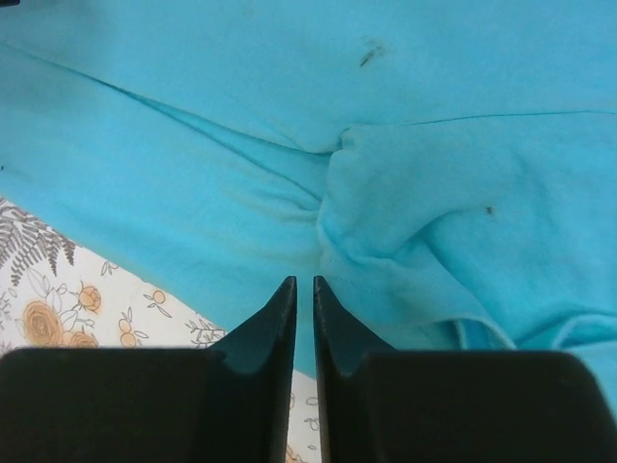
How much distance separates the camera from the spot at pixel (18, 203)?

25.6 cm.

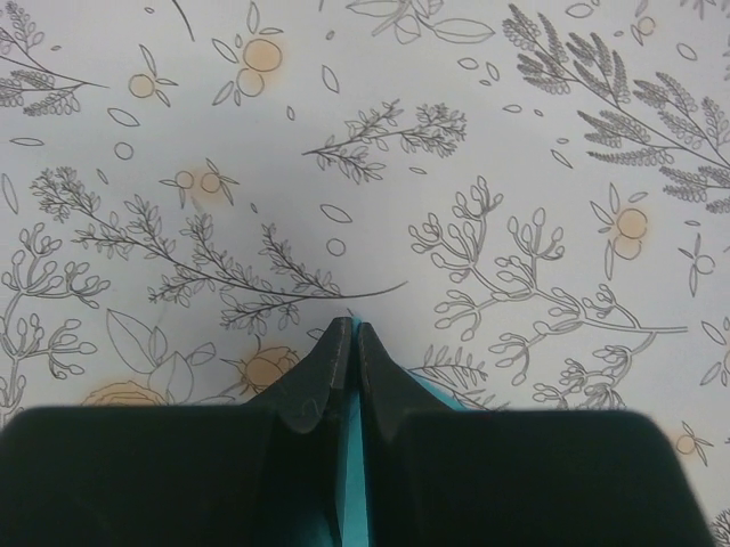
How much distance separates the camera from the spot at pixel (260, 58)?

15.1 cm.

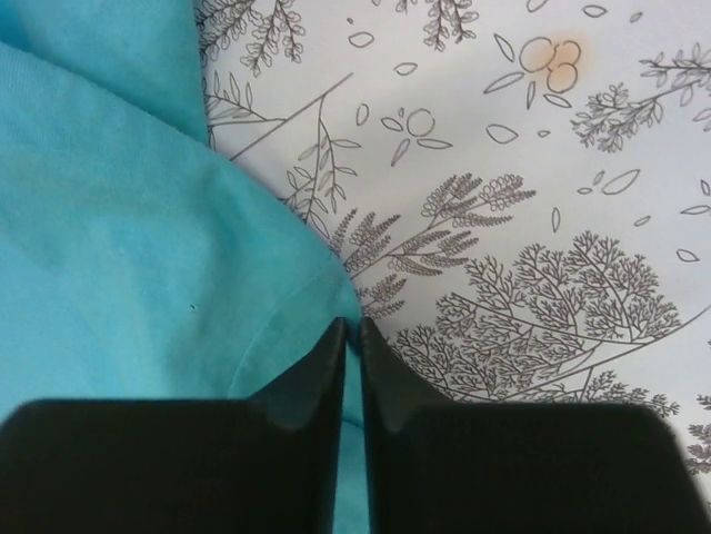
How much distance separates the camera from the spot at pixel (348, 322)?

14.9 cm.

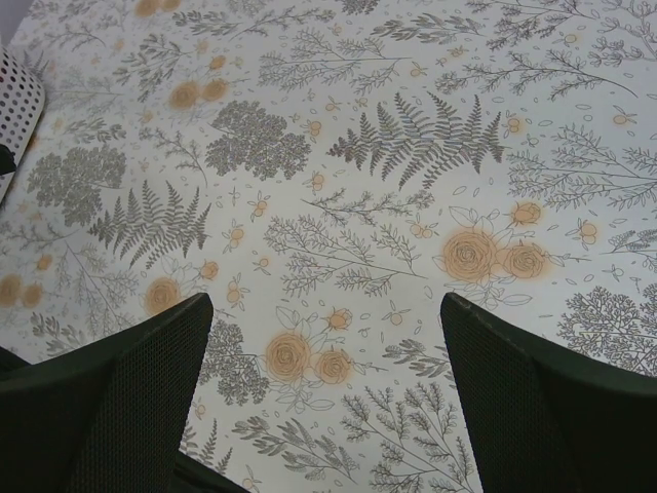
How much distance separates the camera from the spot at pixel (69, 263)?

44.5 cm.

